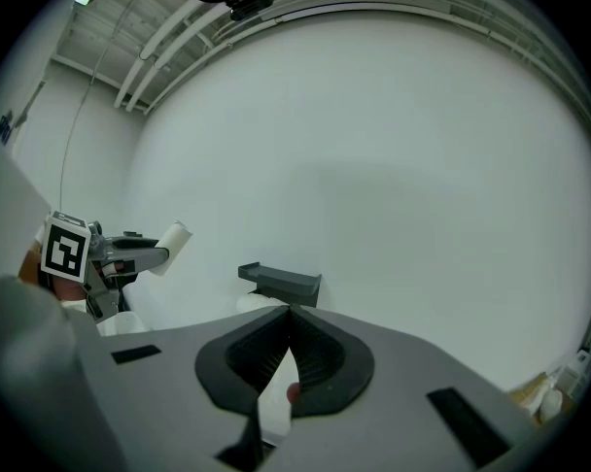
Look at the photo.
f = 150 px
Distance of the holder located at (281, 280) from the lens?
26.2 centimeters

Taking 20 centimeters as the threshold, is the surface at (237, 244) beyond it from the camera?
Yep

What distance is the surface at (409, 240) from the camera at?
27.3 centimeters

